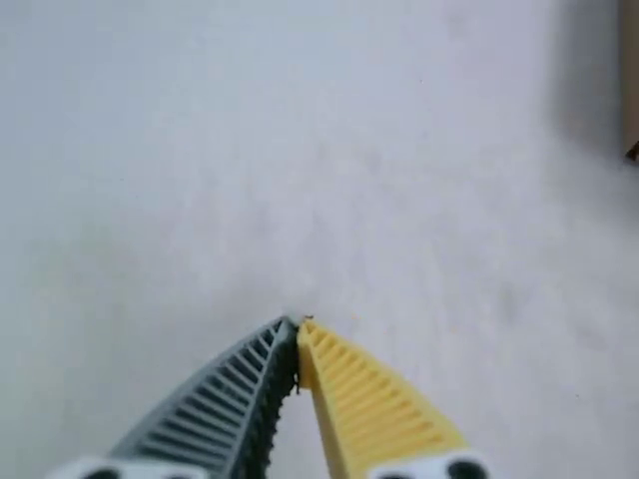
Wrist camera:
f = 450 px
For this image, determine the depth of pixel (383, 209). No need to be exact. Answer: 20 centimeters
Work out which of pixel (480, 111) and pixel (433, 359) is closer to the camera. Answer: pixel (433, 359)
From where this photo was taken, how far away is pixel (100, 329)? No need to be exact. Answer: 19 centimeters
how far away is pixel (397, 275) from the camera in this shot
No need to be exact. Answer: 18 centimeters
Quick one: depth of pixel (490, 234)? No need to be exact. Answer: 18 centimeters
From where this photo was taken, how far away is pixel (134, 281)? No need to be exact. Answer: 20 centimeters
